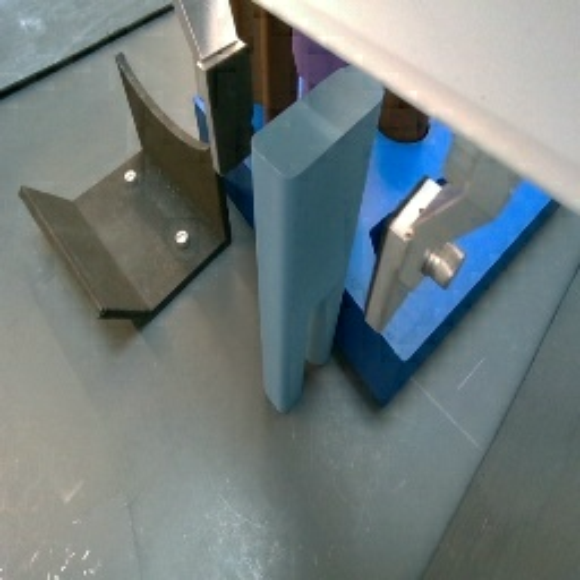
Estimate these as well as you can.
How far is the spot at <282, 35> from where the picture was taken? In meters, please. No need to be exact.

0.23 meters

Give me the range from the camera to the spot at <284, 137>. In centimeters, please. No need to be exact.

11 centimeters

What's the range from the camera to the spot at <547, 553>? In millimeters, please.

158 millimeters

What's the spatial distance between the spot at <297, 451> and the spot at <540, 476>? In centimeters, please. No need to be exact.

13 centimeters

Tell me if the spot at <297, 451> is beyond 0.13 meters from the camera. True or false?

True

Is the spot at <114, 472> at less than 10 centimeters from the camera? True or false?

False

